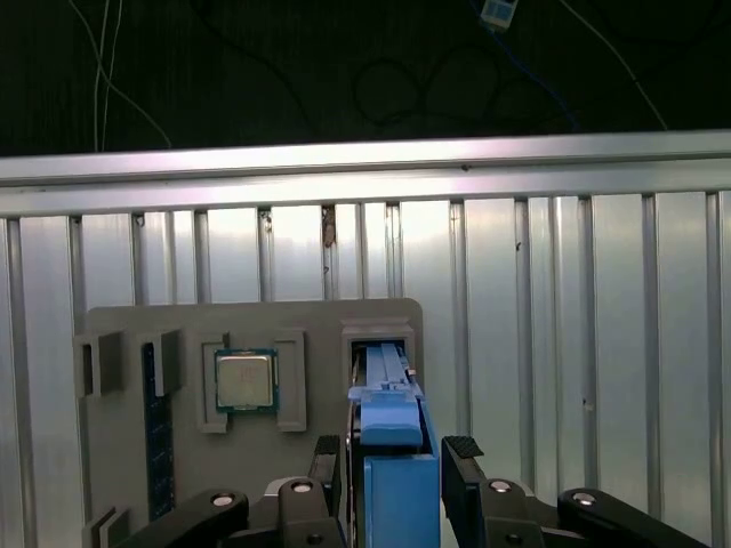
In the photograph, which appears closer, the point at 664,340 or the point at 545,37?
the point at 664,340

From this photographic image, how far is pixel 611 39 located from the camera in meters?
1.088

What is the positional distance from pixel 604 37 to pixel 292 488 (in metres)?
1.318

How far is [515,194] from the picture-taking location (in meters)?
0.280

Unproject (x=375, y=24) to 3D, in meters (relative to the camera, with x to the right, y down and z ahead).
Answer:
(0.028, -0.620, 1.087)

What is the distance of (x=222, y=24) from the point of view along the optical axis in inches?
43.06

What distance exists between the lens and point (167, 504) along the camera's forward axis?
0.267 m

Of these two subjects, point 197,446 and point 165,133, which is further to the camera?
point 165,133

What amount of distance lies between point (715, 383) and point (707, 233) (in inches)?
3.70

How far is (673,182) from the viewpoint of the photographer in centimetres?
27.8

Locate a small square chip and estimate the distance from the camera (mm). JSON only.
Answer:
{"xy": [246, 380], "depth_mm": 261}

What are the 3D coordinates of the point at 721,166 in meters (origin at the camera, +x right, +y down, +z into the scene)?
(0.222, -0.071, 0.278)

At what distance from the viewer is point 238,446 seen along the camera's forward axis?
275 millimetres

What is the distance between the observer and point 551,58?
108.7 cm

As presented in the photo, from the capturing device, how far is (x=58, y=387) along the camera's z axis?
0.929ft

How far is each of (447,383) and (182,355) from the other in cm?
16.2
